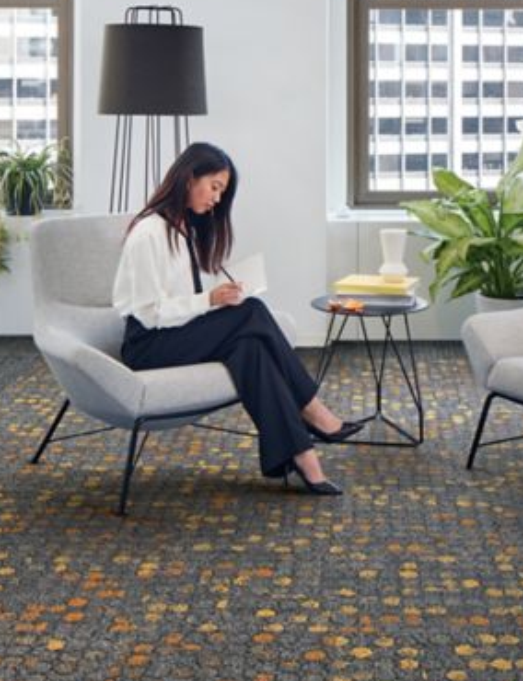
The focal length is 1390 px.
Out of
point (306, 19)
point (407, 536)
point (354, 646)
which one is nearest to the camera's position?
point (354, 646)

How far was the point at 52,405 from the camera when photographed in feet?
18.5

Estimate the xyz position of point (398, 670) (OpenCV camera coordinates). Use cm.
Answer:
(29, 70, 299)

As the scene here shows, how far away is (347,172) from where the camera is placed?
7.33m

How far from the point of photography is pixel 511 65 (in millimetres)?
7268

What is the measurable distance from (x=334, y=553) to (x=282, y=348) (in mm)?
802

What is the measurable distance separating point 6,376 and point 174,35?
1.67 metres

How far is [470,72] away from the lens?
730 centimetres

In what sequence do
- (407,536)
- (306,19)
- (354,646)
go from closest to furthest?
(354,646)
(407,536)
(306,19)

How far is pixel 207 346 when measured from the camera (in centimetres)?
433

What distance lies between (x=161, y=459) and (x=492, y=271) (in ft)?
7.21

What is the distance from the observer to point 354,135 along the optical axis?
7.32m

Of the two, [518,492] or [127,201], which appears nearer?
[518,492]

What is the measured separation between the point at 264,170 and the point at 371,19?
3.60 feet

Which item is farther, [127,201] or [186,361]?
[127,201]

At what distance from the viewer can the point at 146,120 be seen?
6.84 metres

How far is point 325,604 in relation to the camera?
340 cm

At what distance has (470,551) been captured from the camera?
12.3ft

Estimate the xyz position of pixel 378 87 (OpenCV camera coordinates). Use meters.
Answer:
(0.62, -1.35, 7.33)

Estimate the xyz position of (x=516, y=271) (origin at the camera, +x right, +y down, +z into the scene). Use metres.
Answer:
(1.17, -0.31, 6.31)

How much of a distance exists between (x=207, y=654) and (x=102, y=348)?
5.51 feet

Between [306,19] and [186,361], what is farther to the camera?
[306,19]

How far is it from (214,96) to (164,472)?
2756 mm
